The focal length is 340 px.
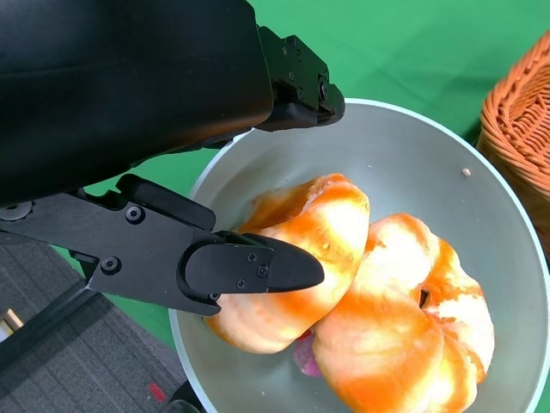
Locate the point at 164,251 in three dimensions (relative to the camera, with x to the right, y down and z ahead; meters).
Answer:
(-0.034, 0.013, 0.099)

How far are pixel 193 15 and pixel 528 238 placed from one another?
0.215 metres

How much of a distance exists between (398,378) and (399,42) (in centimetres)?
29.9

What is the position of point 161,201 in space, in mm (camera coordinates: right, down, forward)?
(-40, -2, 112)

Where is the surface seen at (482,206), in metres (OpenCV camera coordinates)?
(0.133, -0.001, 0.219)

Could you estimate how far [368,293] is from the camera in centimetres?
16.5

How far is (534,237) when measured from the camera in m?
0.195

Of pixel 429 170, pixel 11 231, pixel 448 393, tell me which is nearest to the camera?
pixel 11 231

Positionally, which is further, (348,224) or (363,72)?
(363,72)

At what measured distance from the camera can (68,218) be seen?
3.28 inches

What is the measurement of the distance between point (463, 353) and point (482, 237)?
90 millimetres

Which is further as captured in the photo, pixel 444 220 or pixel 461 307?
pixel 444 220

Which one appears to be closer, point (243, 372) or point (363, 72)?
point (243, 372)

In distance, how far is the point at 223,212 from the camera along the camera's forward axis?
0.700ft

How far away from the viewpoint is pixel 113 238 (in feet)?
0.298

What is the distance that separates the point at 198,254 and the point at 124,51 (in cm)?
5.9

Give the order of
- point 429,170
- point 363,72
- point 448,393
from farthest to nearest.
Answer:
point 363,72, point 429,170, point 448,393

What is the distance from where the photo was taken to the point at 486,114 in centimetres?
21.6

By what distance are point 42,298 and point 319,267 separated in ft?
2.628

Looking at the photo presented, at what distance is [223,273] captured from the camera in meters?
0.110

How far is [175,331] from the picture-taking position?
173 millimetres

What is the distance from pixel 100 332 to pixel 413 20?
816 millimetres

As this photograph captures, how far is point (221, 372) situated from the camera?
0.607 ft
